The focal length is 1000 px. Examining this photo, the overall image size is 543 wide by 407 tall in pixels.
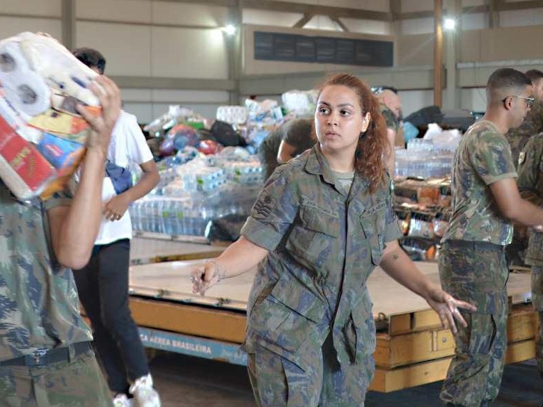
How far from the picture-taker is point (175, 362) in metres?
6.39

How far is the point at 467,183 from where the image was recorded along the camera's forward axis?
167 inches

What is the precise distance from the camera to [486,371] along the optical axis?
4250 mm

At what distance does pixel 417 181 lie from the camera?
757 centimetres

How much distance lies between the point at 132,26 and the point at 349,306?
58.0 feet

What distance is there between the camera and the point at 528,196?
16.6 ft

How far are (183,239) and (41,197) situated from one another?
5851 millimetres

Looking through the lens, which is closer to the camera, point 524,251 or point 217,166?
point 524,251

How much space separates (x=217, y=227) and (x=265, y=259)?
4591mm

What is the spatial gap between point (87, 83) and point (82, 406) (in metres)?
0.68

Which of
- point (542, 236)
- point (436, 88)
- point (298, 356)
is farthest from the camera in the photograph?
point (436, 88)

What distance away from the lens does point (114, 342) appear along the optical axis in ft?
14.8

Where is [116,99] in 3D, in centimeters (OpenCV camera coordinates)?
(-32, -21, 204)

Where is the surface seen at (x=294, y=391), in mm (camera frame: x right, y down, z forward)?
(68, 561, 2986)

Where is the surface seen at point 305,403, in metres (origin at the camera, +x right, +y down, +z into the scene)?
(0.10, 0.60, 3.00)

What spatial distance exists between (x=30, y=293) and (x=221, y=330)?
3158 millimetres

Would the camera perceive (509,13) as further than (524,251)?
Yes

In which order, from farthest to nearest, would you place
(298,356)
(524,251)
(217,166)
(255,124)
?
(255,124)
(217,166)
(524,251)
(298,356)

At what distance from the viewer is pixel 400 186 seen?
750 centimetres

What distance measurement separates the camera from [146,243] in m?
7.87

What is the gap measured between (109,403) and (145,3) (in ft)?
61.3

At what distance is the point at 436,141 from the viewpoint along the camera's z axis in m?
8.90

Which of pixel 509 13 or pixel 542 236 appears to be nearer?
pixel 542 236
